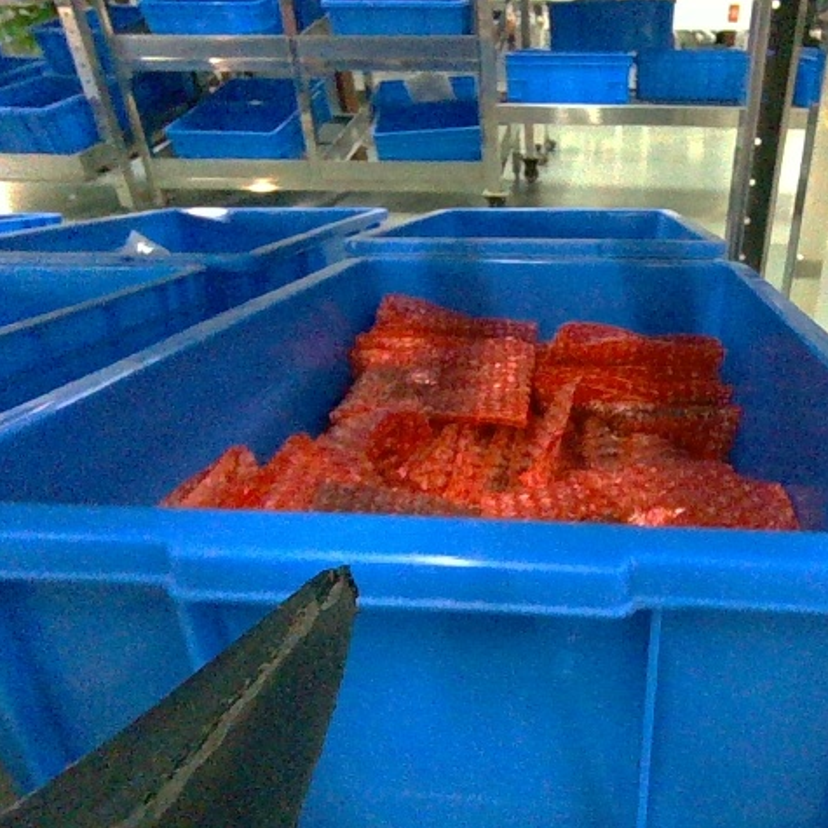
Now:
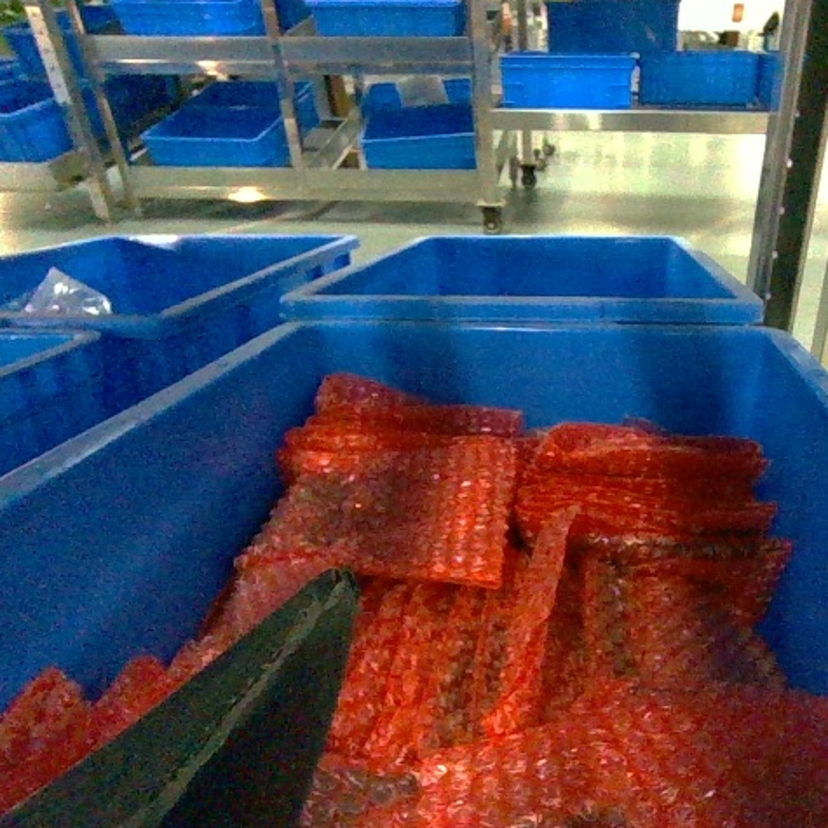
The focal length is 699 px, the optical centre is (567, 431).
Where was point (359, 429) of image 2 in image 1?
[412, 334]
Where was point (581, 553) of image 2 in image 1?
[583, 417]
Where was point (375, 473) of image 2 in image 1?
[427, 361]
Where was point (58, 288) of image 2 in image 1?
[140, 247]
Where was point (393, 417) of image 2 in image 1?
[438, 326]
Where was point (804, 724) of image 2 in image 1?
[729, 471]
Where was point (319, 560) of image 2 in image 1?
[393, 411]
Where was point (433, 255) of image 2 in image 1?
[454, 221]
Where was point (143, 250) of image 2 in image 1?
[197, 222]
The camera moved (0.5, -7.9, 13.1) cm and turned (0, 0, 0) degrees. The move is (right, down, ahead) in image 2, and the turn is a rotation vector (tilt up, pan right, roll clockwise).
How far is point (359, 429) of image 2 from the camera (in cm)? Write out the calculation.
In image 1: (412, 334)
Lens distortion: small
Without the rotation = (412, 334) rotated by (0, 0, 0) degrees = (412, 334)
Shift in y = 334 - 429 = -95 px
Pixels from centre = 334 - 431 = -97 px
Depth = (focal length * move down - pixels from centre * move ahead) / shift = (699 * (-7.9) - (-97) * 13.1) / (-95) = (-5522.1 - (-1270.7)) / (-95) = -4251.4 / (-95) = 44.8 cm
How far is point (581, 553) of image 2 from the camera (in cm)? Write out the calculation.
In image 1: (583, 417)
Lens distortion: small
Without the rotation = (583, 417) rotated by (0, 0, 0) degrees = (583, 417)
Shift in y = 417 - 553 = -136 px
Pixels from centre = 417 - 431 = -14 px
Depth = (focal length * move down - pixels from centre * move ahead) / shift = (699 * (-7.9) - (-14) * 13.1) / (-136) = (-5522.1 - (-183.4)) / (-136) = -5338.7 / (-136) = 39.3 cm
